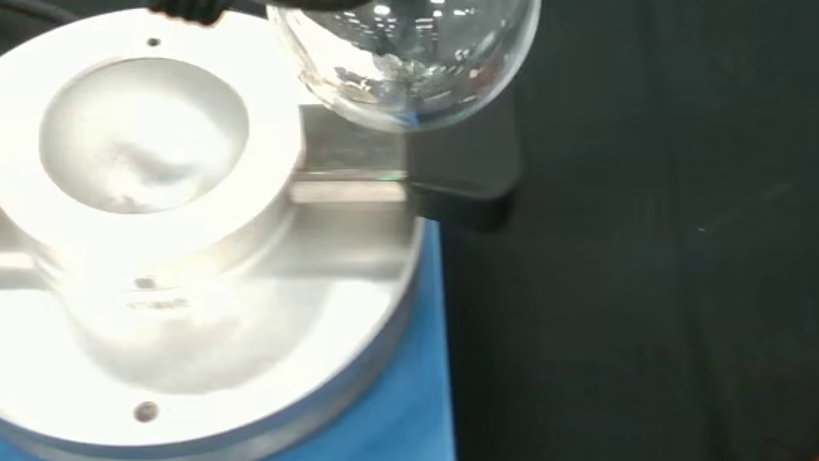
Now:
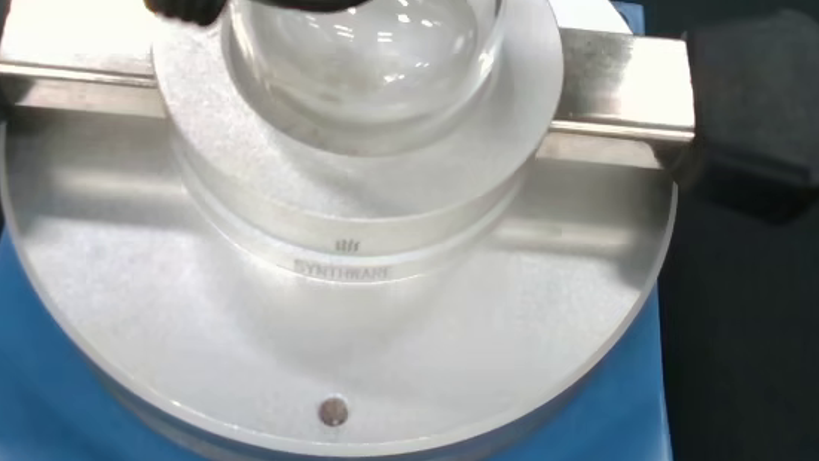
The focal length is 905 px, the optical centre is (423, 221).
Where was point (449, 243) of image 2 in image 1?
[234, 273]
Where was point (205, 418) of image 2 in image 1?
[45, 427]
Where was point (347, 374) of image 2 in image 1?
[158, 382]
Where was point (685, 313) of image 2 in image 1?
[506, 326]
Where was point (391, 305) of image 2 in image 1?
[194, 327]
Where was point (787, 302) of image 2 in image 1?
[591, 308]
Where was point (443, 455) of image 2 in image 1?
[245, 439]
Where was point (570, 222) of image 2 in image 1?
[338, 249]
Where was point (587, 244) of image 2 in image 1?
[352, 264]
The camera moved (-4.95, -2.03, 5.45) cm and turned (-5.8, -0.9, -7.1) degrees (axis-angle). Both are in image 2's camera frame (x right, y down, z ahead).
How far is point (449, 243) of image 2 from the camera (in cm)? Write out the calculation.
Match in image 1: (234, 273)
Lens distortion: small
Corrected for the turn = (234, 273) rotated by (5.8, 0.9, 7.1) degrees = (249, 159)
Parallax in x = 249 - 449 = -200 px
Pixels from centre = 249 - 423 = -174 px
Depth = (focal length · move right - pixels from centre · move ahead) / parallax = (905 · (-4.95) - (-174) · 5.45) / (-200) = (-4479.75 - (-948.3)) / (-200) = -3531.45 / (-200) = 17.7 cm
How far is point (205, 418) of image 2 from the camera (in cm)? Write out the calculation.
Match in image 1: (45, 427)
Lens distortion: small
Corrected for the turn = (45, 427) rotated by (5.8, 0.9, 7.1) degrees = (51, 286)
Parallax in x = 51 - 205 = -154 px
Pixels from centre = 51 - 423 = -372 px
Depth = (focal length · move right - pixels from centre · move ahead) / parallax = (905 · (-4.95) - (-372) · 5.45) / (-154) = (-4479.75 - (-2027.4)) / (-154) = -2452.35 / (-154) = 15.9 cm
